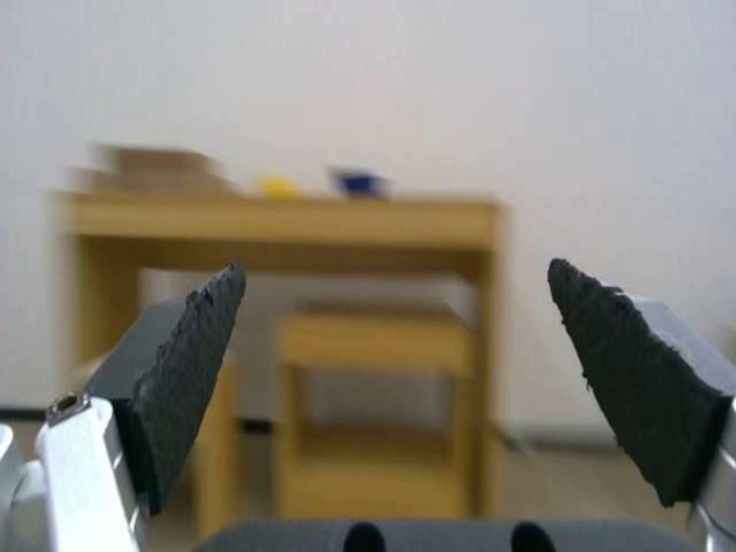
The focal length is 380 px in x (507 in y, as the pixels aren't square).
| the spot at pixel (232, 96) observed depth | 4.9 ft |
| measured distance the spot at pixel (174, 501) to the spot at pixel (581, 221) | 5.2 ft |
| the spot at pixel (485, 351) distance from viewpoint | 3.5 ft |
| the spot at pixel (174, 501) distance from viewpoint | 3.9 ft |
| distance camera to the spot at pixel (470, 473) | 3.6 ft |
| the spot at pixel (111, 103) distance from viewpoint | 5.1 ft |
